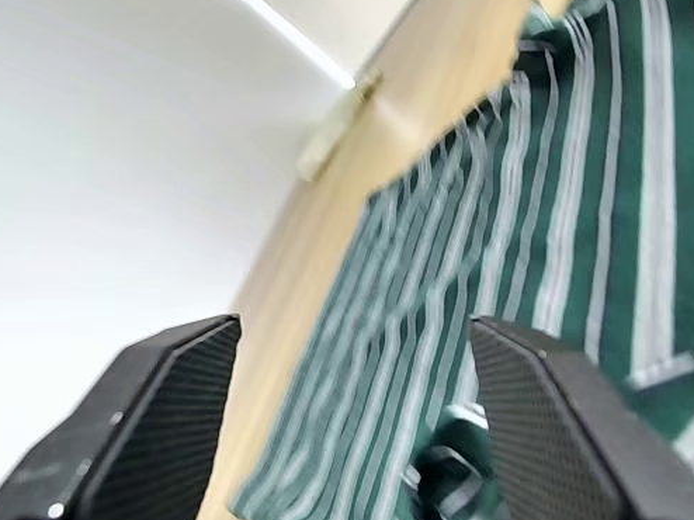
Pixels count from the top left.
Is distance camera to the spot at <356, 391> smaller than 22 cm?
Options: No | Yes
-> No
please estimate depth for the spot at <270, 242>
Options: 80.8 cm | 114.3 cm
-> 80.8 cm
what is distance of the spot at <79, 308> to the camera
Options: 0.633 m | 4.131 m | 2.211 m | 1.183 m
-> 0.633 m
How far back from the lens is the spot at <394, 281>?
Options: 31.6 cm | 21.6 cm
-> 31.6 cm
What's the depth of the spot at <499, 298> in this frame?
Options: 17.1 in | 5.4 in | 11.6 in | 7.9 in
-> 7.9 in
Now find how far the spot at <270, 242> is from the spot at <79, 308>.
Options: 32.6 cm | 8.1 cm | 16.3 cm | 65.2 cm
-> 32.6 cm
